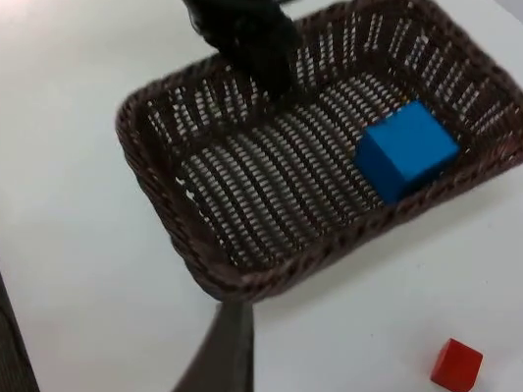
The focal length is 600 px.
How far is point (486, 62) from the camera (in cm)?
57.2
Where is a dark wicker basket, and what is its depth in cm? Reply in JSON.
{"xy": [246, 221], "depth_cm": 56.7}
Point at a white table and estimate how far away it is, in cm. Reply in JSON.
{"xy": [41, 84], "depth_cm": 68.4}
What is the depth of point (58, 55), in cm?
71.3
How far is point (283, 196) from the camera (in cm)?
58.5
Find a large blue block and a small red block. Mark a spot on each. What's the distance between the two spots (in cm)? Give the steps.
Large blue block: pixel (405, 160), depth ≈ 53.3 cm
Small red block: pixel (457, 364), depth ≈ 47.8 cm
Gap across the image ≈ 16.5 cm
Depth gap = 53.3 - 47.8 = 5.5 cm
Distance = √(gap across the image² + depth gap²) = √(16.5² + 5.5²) = 17.4 cm
